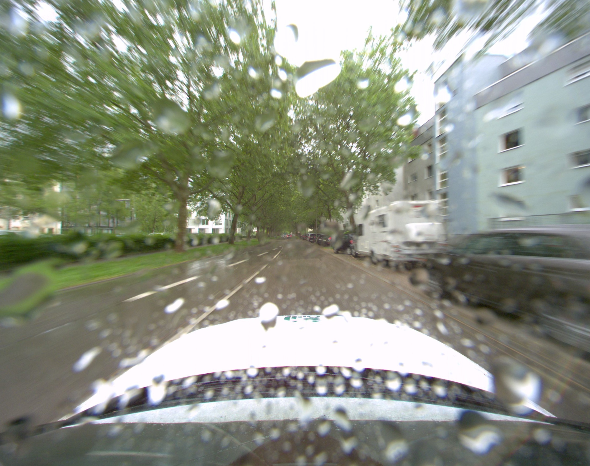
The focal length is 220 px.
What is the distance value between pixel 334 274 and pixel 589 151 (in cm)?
1883

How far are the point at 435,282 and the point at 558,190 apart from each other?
1788 centimetres

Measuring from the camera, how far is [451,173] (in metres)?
21.2

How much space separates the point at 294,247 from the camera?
2695 cm

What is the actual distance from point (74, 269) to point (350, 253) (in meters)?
14.8

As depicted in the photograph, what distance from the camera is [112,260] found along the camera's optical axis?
558 inches

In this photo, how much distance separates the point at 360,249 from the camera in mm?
12473

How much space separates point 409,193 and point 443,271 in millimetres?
28913

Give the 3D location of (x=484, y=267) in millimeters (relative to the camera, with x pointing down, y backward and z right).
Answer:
(624, -3854, 3237)

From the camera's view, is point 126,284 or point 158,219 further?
point 158,219

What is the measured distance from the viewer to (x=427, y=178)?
26.2 meters

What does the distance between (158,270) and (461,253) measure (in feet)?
41.4

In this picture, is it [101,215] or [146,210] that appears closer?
[101,215]

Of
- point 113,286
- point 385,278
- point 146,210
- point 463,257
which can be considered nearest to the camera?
point 463,257

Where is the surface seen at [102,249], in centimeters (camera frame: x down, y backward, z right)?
(126, -1560, -1387)

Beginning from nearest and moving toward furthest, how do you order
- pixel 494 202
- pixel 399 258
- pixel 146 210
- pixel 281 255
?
1. pixel 399 258
2. pixel 281 255
3. pixel 494 202
4. pixel 146 210

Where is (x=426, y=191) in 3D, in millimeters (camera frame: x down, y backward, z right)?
(-4756, -26556, 15290)

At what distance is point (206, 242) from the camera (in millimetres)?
36059

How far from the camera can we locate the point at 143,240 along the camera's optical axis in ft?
64.5

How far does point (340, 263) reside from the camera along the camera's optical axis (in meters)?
11.5

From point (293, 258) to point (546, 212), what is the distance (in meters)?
17.9

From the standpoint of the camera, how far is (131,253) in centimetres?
1821

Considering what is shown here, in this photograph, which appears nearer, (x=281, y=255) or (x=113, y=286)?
(x=113, y=286)
